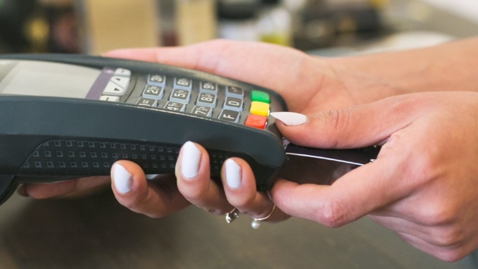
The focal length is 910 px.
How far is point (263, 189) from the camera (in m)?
0.445
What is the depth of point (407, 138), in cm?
42.3
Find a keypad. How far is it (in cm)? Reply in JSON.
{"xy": [188, 97], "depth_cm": 45.7}
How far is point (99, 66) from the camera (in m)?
0.489
